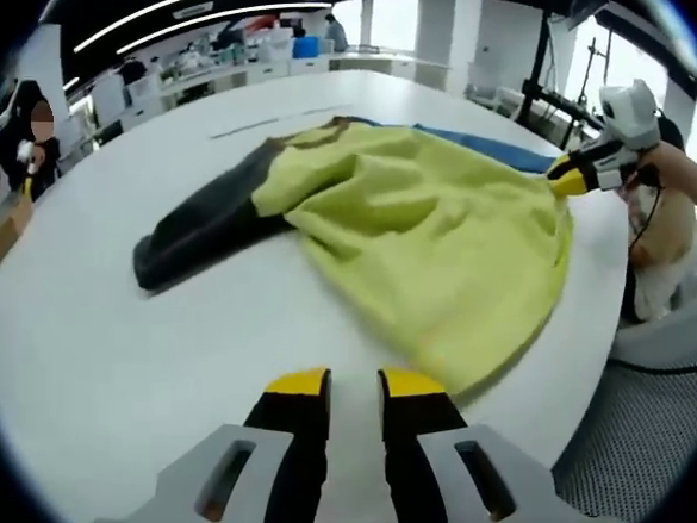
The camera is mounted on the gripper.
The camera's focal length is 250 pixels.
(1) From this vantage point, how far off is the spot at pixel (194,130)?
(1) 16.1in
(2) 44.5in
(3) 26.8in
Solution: (1) 16.1in
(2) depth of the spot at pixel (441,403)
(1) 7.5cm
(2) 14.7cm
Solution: (1) 7.5cm
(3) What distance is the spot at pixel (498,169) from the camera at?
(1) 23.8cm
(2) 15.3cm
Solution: (1) 23.8cm
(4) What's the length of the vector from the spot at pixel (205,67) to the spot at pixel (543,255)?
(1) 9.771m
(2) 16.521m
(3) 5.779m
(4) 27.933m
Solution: (3) 5.779m
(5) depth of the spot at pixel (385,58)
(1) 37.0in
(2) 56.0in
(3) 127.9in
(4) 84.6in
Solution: (4) 84.6in
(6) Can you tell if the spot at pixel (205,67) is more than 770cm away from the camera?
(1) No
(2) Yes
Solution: (1) No
